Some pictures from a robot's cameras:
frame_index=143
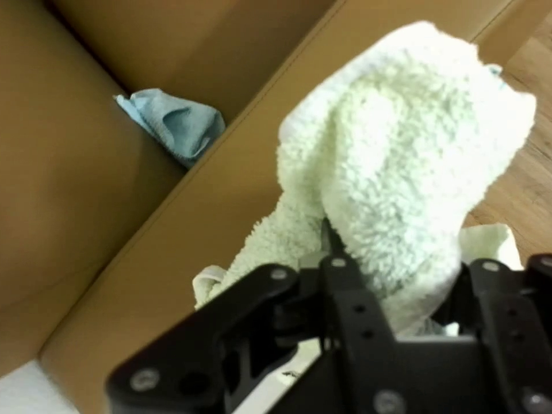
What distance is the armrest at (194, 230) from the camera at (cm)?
36.1 cm.
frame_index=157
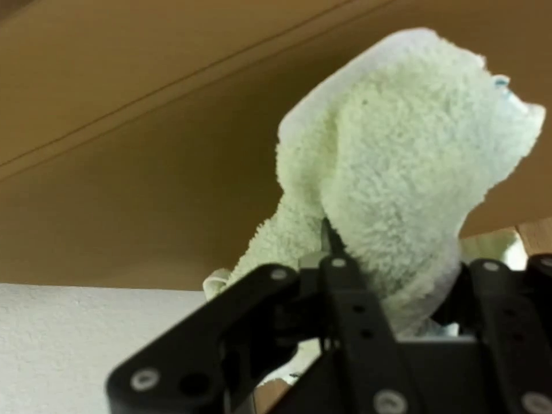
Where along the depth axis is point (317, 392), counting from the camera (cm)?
8.3 cm.
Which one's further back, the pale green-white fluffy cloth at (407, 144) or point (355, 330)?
The pale green-white fluffy cloth at (407, 144).
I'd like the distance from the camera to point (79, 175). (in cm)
24.4 cm.
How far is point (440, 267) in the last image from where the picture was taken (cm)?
12.9 cm.
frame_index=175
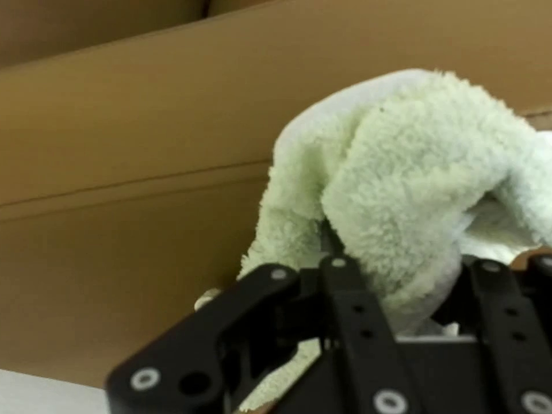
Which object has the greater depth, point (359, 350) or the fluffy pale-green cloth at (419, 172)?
The fluffy pale-green cloth at (419, 172).
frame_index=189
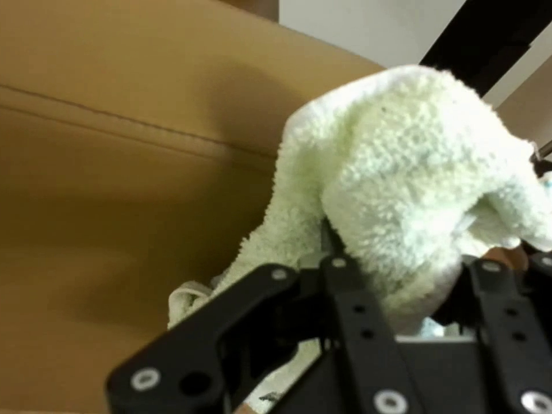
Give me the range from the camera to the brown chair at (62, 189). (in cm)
17.7 cm.
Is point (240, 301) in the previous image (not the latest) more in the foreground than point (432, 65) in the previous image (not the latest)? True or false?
True.
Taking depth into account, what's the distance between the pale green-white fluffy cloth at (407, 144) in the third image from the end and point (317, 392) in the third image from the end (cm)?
7.8 cm.
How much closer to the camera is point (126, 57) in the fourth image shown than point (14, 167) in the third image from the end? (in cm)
5.7 cm.
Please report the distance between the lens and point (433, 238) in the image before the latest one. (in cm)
12.6 cm.
